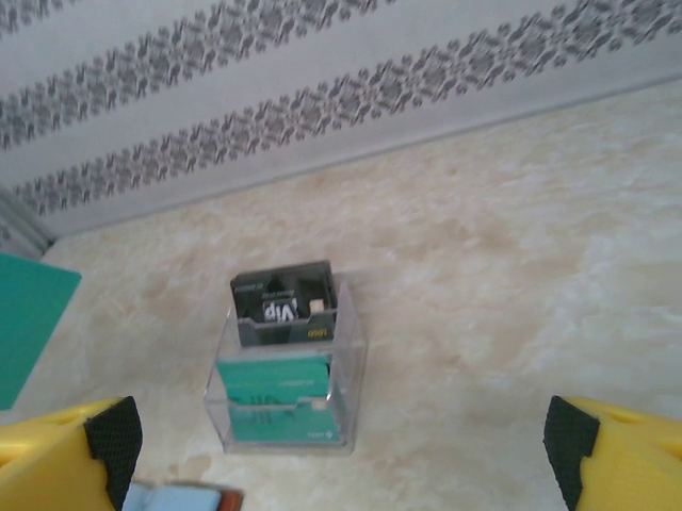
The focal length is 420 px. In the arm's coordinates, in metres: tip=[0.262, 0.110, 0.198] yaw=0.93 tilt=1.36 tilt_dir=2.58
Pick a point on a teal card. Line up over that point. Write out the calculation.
Teal card: at (28, 320)
Going straight down, the gripper lands: below the image
Gap right in the image ≈ -0.155 m
Gap up in the image ≈ 0.081 m
Image right, in the arm's axes = (cos(yaw), sin(yaw)) = (cos(0.93), sin(0.93)) = (0.598, 0.802)
Image up, in the arm's axes = (-sin(yaw), cos(yaw)) = (-0.802, 0.598)
Move = gap right · image right + gap up · image up = -0.155 · (0.598, 0.802) + 0.081 · (-0.802, 0.598) = (-0.158, -0.076) m
Goal = tip + move = (0.262, 0.110) + (-0.158, -0.076) = (0.104, 0.034) m
Length of the move = √((-0.158)² + (-0.076)²) = 0.175 m
Lined up before the move (within 0.02 m)? 0.175 ≥ 0.02, so no
